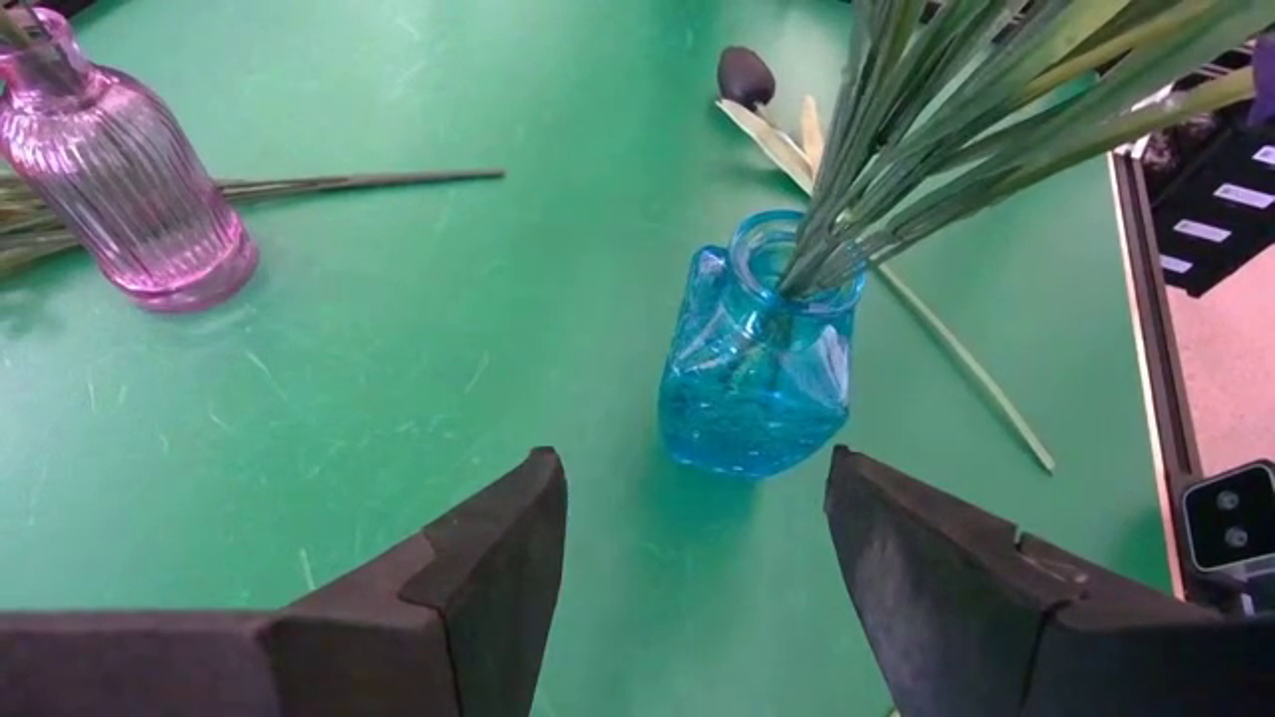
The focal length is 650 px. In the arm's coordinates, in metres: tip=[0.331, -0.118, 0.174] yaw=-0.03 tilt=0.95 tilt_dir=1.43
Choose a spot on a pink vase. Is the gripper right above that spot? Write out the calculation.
Pink vase: at (122, 180)
Going straight down, the gripper lands at: (600, 661)
Error right in the image ≈ -0.211 m
Error up in the image ≈ 0.164 m
Image right, in the arm's axes = (cos(yaw), sin(yaw)) = (cos(-0.03), sin(-0.03)) = (1.000, -0.030)
Image up, in the arm's axes = (-sin(yaw), cos(yaw)) = (0.030, 1.000)
Move = error right × image right + error up × image up = -0.211 × (1.000, -0.030) + 0.164 × (0.030, 1.000) = (-0.206, 0.170) m
New position = tip + move = (0.331, -0.118) + (-0.206, 0.170) = (0.125, 0.052) m
Distance to move = √((-0.206)² + 0.170²) = 0.267 m
Lined up (within 0.02 m)? 0.267 ≥ 0.02, so no
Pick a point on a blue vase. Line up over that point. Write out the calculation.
Blue vase: at (758, 359)
Going straight down, the gripper lands at: (600, 661)
Error right in the image ≈ 0.040 m
Error up in the image ≈ 0.077 m
Image right, in the arm's axes = (cos(yaw), sin(yaw)) = (cos(-0.03), sin(-0.03)) = (1.000, -0.030)
Image up, in the arm's axes = (-sin(yaw), cos(yaw)) = (0.030, 1.000)
Move = error right × image right + error up × image up = 0.040 × (1.000, -0.030) + 0.077 × (0.030, 1.000) = (0.042, 0.076) m
New position = tip + move = (0.331, -0.118) + (0.042, 0.076) = (0.373, -0.042) m
Distance to move = √(0.042² + 0.076²) = 0.087 m
Lined up before the move (within 0.02 m)? 0.087 ≥ 0.02, so no
